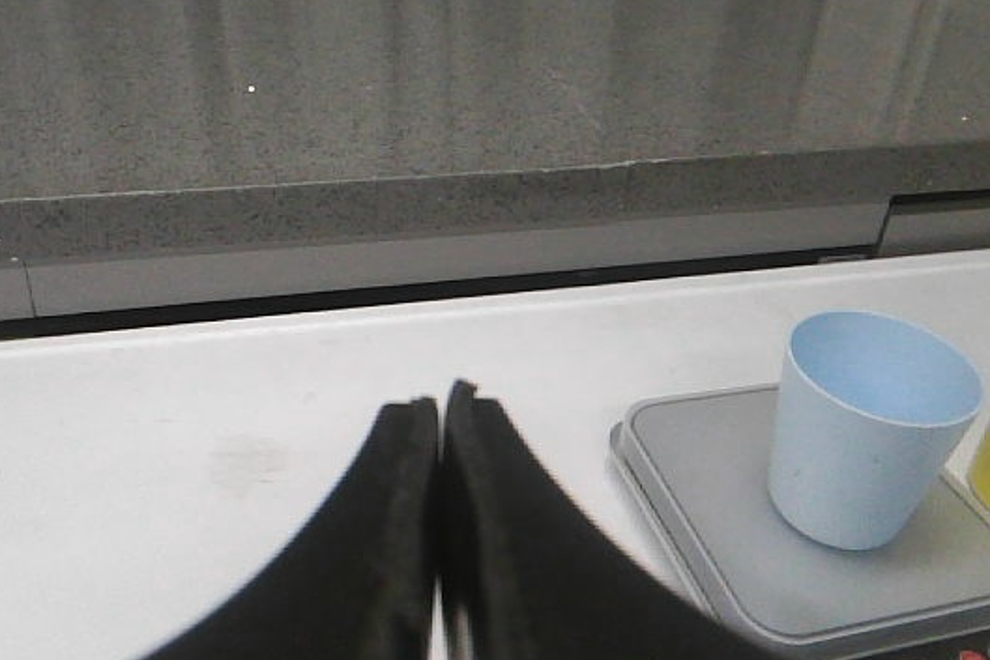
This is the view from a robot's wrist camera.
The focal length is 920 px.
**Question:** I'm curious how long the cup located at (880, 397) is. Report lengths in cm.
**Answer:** 10.0 centimeters or so.

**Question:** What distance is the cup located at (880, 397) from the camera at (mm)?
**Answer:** It's roughly 400 millimeters from the lens.

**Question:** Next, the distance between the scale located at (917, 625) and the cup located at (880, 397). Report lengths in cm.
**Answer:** 9.1 centimeters

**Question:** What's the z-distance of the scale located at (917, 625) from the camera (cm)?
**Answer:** Close to 37.1 centimeters.

